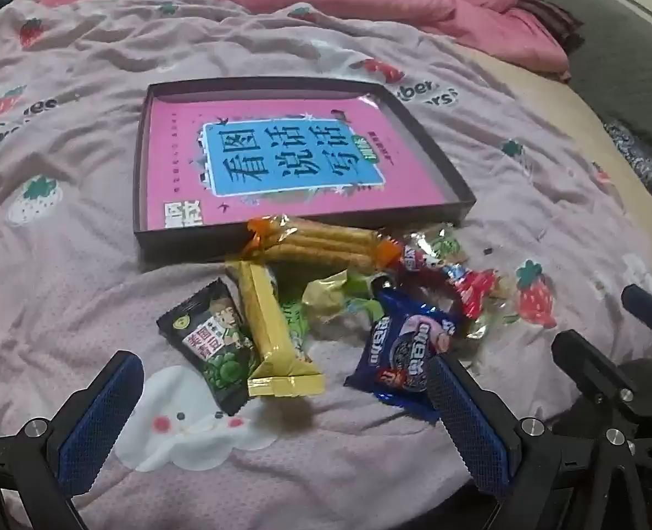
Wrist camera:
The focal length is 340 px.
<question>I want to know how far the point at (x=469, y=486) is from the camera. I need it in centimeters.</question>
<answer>about 19.1 centimeters</answer>
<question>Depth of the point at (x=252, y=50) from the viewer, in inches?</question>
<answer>about 17.2 inches</answer>
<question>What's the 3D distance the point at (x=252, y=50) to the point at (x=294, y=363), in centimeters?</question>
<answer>about 47.4 centimeters</answer>
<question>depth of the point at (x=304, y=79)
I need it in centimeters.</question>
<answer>about 37.9 centimeters</answer>
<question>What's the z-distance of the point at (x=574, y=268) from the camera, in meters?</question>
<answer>about 0.326 meters</answer>
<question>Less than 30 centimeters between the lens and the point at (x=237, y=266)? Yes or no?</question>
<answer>yes</answer>
